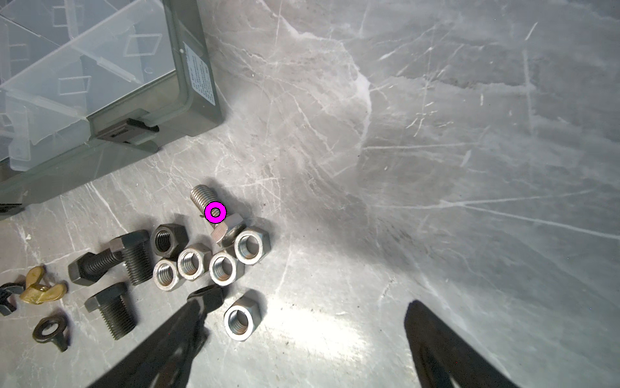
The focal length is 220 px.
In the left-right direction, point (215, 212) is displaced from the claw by 6.3 cm left.
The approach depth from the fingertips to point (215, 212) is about 7.6 cm.
